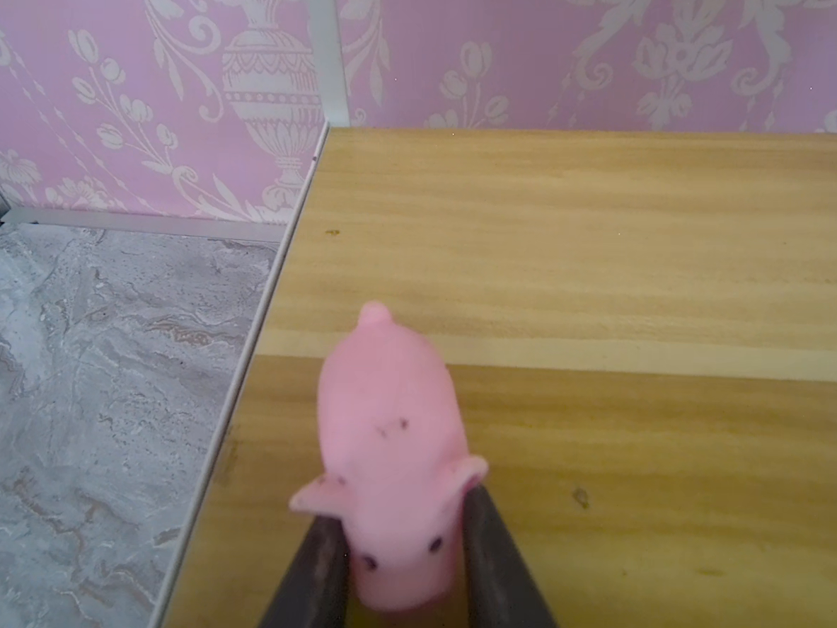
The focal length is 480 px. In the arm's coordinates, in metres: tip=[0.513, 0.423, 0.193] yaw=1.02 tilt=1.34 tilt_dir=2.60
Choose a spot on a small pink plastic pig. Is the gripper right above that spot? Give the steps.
Small pink plastic pig: pixel (401, 469)
Going straight down, the gripper lands at: (402, 516)
Gap right in the picture ~ 0.001 m
Gap up in the picture ~ 0.000 m
Picture right, in the arm's axes = (cos(yaw), sin(yaw)) = (cos(1.02), sin(1.02)) = (0.523, 0.852)
Picture up, in the arm's axes = (-sin(yaw), cos(yaw)) = (-0.852, 0.523)
Move = gap right * picture right + gap up * picture up = 0.001 * (0.523, 0.852) + 0.000 * (-0.852, 0.523) = (0.001, 0.001) m
New position = tip + move = (0.513, 0.423) + (0.001, 0.001) = (0.514, 0.424) m
Distance to move = sqrt(0.001**2 + 0.001**2) = 0.001 m
Lined up (within 0.02 m)? 0.001 < 0.02, so yes
